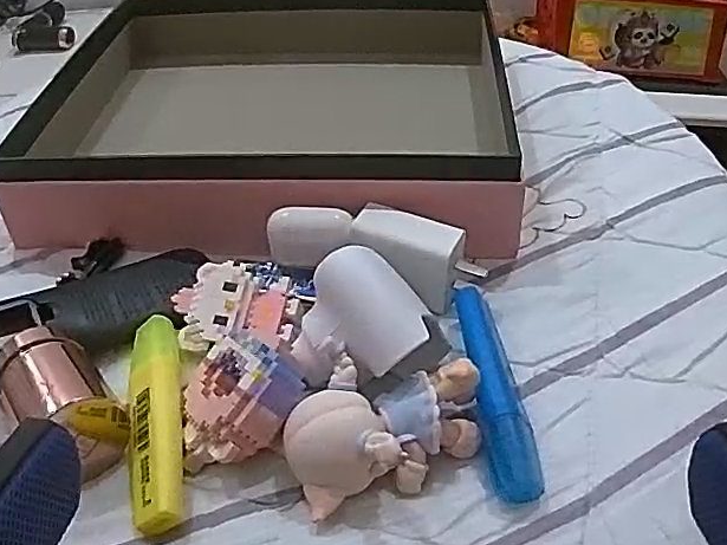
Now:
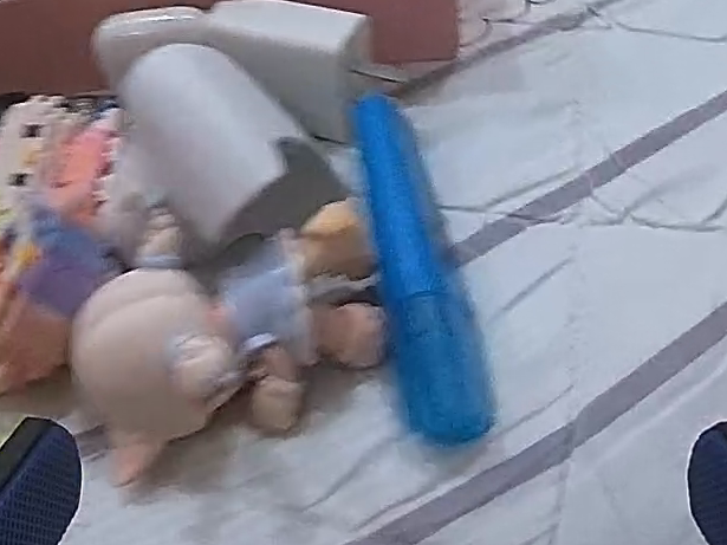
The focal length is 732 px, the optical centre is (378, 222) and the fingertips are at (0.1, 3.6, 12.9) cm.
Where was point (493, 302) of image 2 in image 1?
[542, 422]
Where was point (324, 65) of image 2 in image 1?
[439, 264]
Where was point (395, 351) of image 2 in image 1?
[486, 448]
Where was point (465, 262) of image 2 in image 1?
[524, 397]
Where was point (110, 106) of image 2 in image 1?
[280, 273]
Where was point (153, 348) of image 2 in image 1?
[349, 438]
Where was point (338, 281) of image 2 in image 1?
[449, 405]
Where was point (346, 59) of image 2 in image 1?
[451, 260]
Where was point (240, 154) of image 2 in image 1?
[400, 324]
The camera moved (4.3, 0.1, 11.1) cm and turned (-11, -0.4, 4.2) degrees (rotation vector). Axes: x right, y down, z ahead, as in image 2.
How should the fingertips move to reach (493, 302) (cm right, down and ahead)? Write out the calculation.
Same point in image 1: (542, 422)
Lens distortion: too large to triangulate
Depth ≈ 18.5 cm
Right of the camera = (x - centre x) · depth / focal length = (493 - 378) · 18.5 / 732 = 2.9 cm
Down from the camera = (y - centre y) · depth / focal length = (302 - 222) · 18.5 / 732 = 2.0 cm
Offset = (right, down, depth) - fingertips = (2.9, 2.0, 18.5) - (0.1, 3.6, 12.9) = (2.8, -1.6, 5.6) cm
Between the fingers? no
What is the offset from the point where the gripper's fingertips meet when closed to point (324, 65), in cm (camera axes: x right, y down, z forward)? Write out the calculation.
Same point in image 1: (439, 264)
Lens distortion: small
Without the rotation = (439, 264) rotated by (11, 0.4, -4.2) degrees = (442, 118)
Parallax in x = 442 - 324 = 118 px
Pixels from centre = 442 - 378 = 64 px
Depth = (focal length · move right - pixels from centre · move ahead) / parallax = (732 · 4.3 - 64 · 11.1) / 118 = (3147.6 - 710.4) / 118 = 2437.2 / 118 = 20.7 cm
Right of the camera = (x - centre x) · depth / focal length = (324 - 378) · 20.7 / 732 = -1.5 cm
Down from the camera = (y - centre y) · depth / focal length = (65 - 222) · 20.7 / 732 = -4.4 cm
Offset = (right, down, depth) - fingertips = (-1.5, -4.4, 20.7) - (0.1, 3.6, 12.9) = (-1.6, -8.0, 7.8) cm
Between the fingers? no
